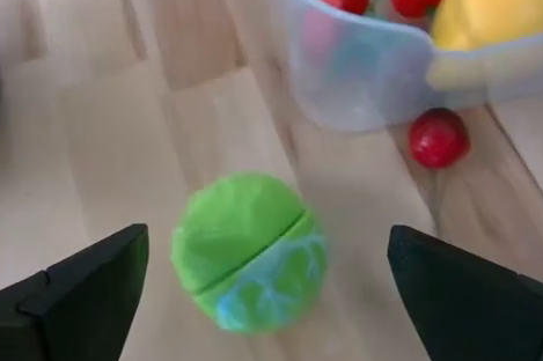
### When listing objects in order starting from the image's left edge, does the tiny red ball at <438, 134> come before or after the gripper?
[a] before [b] after
b

### Looking from the camera, on which side of the tiny red ball at <438, 134> would you find the green ball at <249, 245>, right or left?
[a] right [b] left
b

